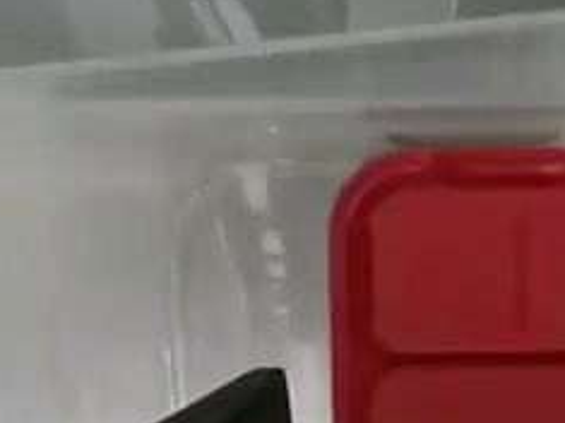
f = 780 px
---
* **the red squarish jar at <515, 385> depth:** 3.7 in
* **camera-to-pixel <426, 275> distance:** 3.7 in
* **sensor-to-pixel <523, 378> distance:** 3.7 in
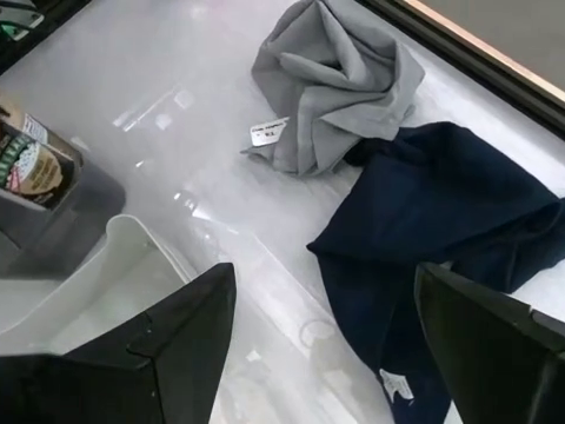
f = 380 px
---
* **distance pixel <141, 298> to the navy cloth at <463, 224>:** 12.0 in
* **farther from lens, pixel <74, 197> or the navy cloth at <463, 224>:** Pixel <74, 197>
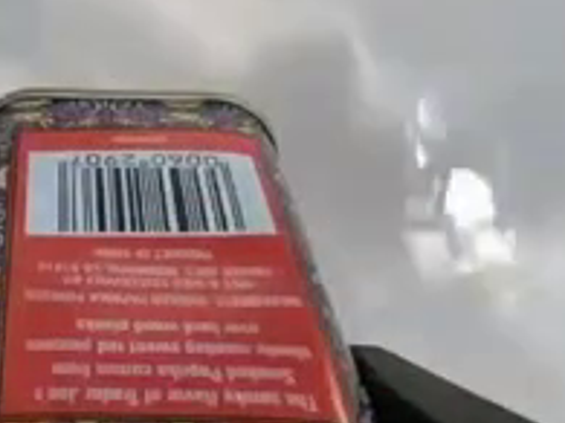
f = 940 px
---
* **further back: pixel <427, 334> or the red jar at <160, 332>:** Pixel <427, 334>
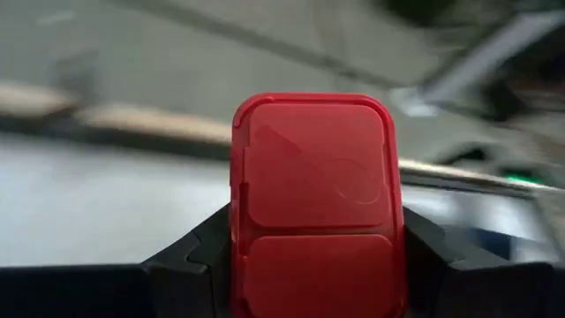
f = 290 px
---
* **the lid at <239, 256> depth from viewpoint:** 2.7 in
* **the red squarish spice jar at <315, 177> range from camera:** 2.9 in
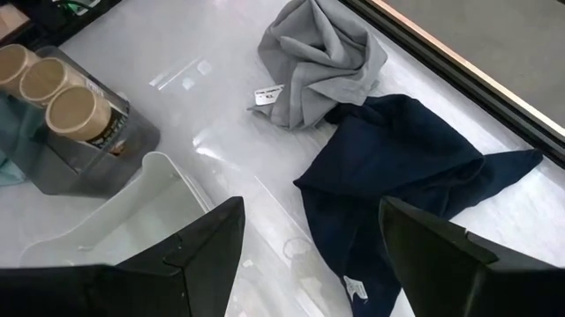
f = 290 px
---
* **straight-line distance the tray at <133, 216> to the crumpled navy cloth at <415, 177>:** 13.9 in
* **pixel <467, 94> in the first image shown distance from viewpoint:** 6.9 in
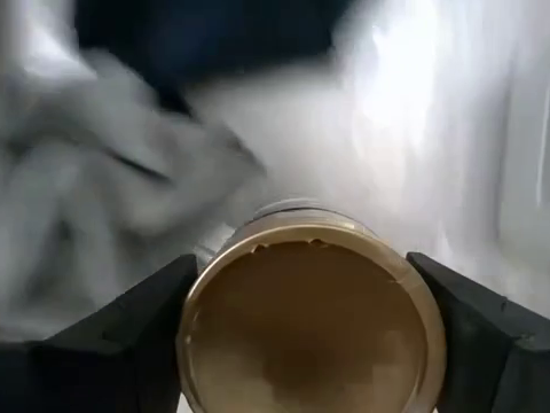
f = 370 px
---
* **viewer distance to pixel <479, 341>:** 2.7 in
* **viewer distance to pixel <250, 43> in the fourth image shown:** 64.8 in
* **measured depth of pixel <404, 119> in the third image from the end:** 80.5 in
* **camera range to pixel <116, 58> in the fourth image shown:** 47.5 in
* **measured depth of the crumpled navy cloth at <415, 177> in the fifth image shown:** 11.4 in
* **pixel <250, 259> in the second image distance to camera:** 14.7 in
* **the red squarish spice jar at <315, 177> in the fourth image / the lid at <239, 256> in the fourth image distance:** 1.1 in
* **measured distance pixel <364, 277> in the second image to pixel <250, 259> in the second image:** 4.4 in
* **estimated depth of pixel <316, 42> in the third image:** 10.5 in
